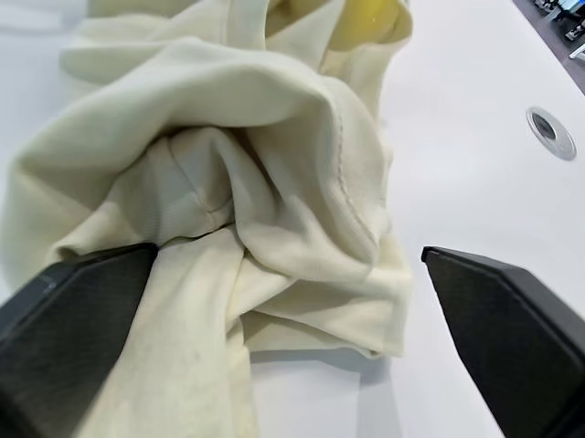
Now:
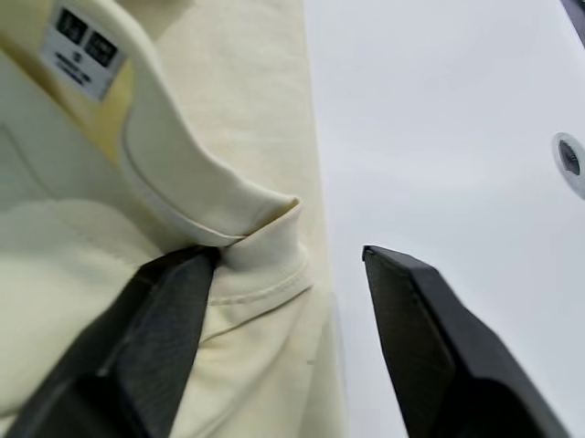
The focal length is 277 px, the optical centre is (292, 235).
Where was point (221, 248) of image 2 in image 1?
moved
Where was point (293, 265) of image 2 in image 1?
moved
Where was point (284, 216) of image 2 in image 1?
moved
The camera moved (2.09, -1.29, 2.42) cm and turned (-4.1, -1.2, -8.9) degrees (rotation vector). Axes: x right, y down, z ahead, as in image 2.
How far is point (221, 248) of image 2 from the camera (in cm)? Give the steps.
In image 1: it moved, so can't triangulate
Depth ≈ 9.1 cm
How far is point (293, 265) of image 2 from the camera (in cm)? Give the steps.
In image 1: it moved, so can't triangulate
Depth ≈ 9.7 cm
